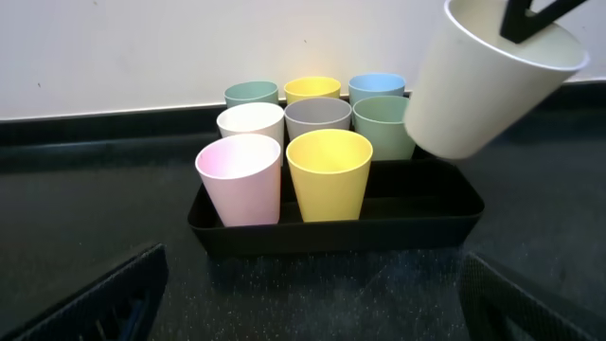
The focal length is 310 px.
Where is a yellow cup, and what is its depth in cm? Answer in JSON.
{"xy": [329, 152], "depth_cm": 29.8}
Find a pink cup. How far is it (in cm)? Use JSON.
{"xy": [239, 160], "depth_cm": 30.5}
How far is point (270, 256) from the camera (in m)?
0.291
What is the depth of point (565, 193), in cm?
33.1
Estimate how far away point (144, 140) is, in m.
0.508
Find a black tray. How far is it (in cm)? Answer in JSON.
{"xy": [423, 205], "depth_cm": 32.9}
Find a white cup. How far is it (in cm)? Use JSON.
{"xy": [489, 76], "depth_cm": 16.5}
